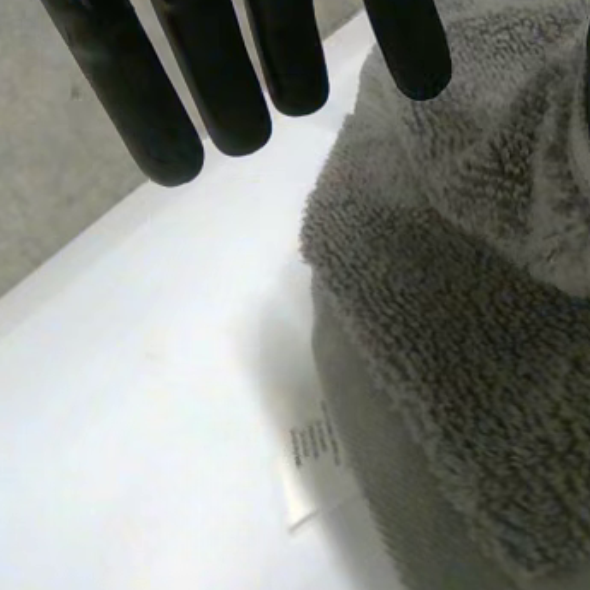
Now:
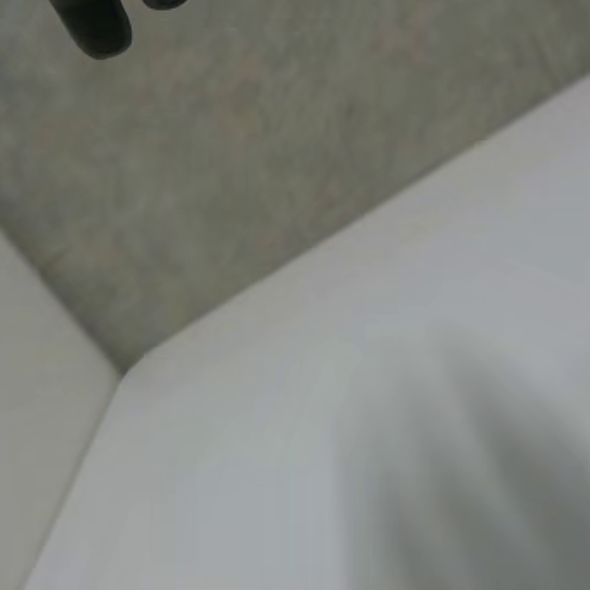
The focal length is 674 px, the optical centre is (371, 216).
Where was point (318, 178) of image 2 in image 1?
[50, 172]
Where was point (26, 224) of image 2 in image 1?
out of view
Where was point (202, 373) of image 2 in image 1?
out of view
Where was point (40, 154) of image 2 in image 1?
out of view
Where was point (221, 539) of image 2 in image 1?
out of view
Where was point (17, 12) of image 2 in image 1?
out of view
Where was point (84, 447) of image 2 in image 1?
out of view
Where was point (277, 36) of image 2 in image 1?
out of view
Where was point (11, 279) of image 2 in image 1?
out of view
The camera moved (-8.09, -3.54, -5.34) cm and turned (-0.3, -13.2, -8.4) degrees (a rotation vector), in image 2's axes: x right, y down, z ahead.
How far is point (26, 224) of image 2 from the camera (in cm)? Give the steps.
In image 1: out of view, so can't triangulate
Estimated depth ~ 67.8 cm
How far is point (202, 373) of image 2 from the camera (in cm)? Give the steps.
In image 1: out of view, so can't triangulate
Estimated depth ~ 57.6 cm
